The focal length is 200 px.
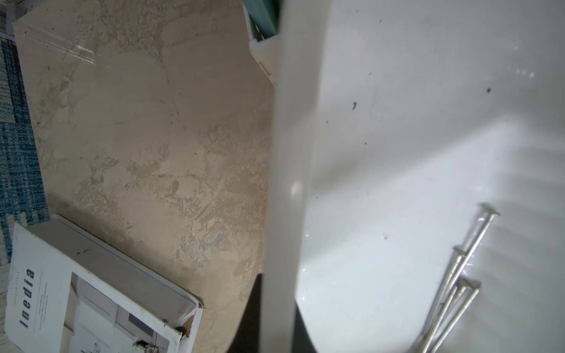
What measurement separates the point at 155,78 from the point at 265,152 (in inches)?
6.34

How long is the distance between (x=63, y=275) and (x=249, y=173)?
0.844 feet

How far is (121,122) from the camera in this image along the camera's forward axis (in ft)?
0.833

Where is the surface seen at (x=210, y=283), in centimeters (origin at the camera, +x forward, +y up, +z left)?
(23.4, -12.3, 7.8)

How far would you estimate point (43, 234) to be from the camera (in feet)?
0.834

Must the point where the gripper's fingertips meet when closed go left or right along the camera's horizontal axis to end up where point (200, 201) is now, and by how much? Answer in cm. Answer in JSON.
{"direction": "left", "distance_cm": 8.8}

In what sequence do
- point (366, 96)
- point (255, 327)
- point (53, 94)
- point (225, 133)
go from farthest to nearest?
point (53, 94), point (225, 133), point (366, 96), point (255, 327)

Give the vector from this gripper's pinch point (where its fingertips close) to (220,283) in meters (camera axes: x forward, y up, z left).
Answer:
(0.135, -0.070, 0.065)

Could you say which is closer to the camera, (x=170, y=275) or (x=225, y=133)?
(x=225, y=133)

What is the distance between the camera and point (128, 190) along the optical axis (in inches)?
10.14

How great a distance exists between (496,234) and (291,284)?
0.135m

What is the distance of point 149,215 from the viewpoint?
251 millimetres

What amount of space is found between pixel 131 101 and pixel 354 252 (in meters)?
0.293

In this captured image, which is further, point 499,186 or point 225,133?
point 225,133

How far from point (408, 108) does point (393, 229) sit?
0.068 metres

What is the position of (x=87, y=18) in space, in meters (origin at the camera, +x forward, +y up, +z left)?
(0.260, 0.191, 0.249)

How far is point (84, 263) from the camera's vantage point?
0.234 m

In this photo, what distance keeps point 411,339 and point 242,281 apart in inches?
6.27

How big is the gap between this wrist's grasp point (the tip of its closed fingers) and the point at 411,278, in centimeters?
10.2

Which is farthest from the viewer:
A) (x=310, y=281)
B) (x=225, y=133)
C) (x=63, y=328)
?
(x=63, y=328)

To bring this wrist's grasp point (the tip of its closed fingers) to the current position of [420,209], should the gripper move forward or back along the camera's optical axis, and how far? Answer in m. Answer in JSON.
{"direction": "forward", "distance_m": 0.027}

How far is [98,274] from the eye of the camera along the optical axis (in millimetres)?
227

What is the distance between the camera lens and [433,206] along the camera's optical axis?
122 millimetres

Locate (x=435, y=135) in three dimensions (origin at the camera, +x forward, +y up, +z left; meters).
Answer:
(0.109, 0.019, -0.088)

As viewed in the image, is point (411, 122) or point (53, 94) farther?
point (53, 94)

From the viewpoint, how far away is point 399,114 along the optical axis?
105 mm

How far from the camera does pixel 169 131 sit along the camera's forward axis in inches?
9.28
